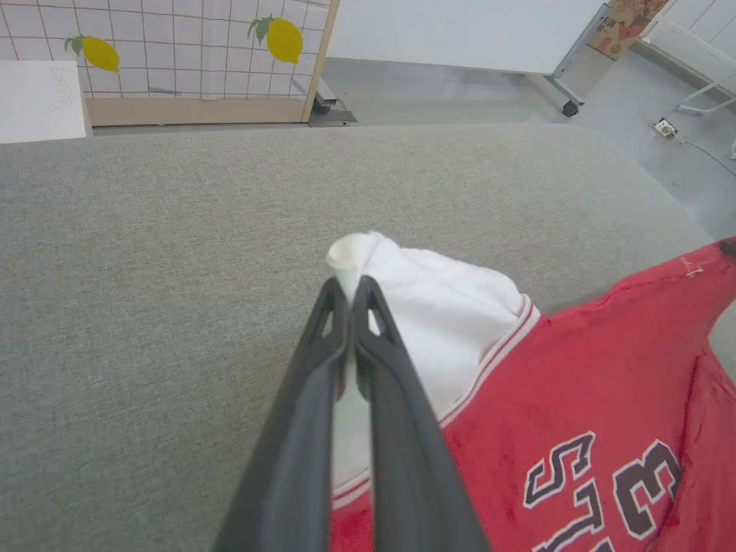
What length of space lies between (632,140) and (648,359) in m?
1.855

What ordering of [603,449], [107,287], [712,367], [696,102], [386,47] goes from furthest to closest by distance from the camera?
[696,102], [386,47], [712,367], [603,449], [107,287]

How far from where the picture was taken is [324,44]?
77.8 cm

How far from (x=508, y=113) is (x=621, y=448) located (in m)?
1.389

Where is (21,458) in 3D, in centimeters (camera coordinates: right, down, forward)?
(-14.5, 7.8, 14.2)

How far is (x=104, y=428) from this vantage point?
159 mm

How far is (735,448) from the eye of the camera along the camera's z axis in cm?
30.8

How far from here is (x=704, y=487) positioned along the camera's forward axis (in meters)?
0.275

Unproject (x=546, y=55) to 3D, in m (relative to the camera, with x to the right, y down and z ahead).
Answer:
(0.674, -0.835, 1.423)

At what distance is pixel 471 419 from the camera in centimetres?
22.5

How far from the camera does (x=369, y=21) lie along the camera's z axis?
37.80 inches

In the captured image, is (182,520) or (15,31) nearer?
(182,520)

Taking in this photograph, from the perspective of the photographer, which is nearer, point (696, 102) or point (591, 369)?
point (591, 369)

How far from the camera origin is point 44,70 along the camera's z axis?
1.766 feet

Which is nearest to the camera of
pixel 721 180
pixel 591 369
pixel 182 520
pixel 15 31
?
pixel 182 520

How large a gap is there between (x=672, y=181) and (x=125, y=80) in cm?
200.5

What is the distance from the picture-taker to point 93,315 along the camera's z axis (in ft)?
0.596

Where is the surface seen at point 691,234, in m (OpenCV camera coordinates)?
(0.431, -0.055, 0.519)

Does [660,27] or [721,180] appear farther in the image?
[660,27]

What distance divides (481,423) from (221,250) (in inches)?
7.53

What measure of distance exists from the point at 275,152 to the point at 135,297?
170 mm

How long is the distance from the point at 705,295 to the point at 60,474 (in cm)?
44.9

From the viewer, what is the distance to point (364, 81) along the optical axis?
1181mm
